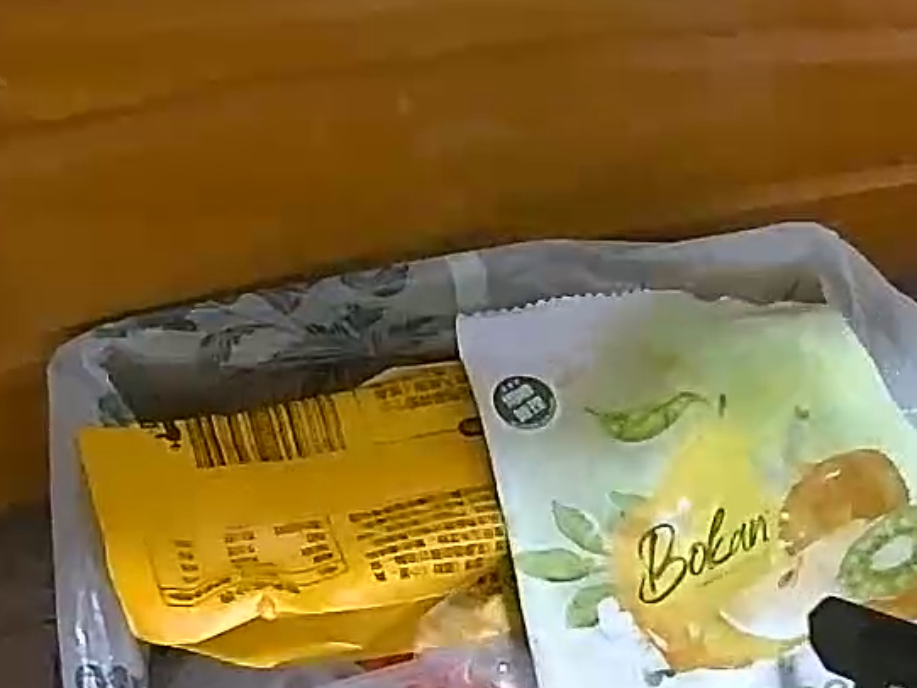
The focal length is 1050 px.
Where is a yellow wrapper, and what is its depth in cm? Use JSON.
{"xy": [288, 532], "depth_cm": 22.5}
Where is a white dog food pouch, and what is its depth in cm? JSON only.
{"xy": [704, 471], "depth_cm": 24.4}
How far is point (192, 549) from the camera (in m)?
0.218
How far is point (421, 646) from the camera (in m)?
0.233
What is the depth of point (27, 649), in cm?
36.6
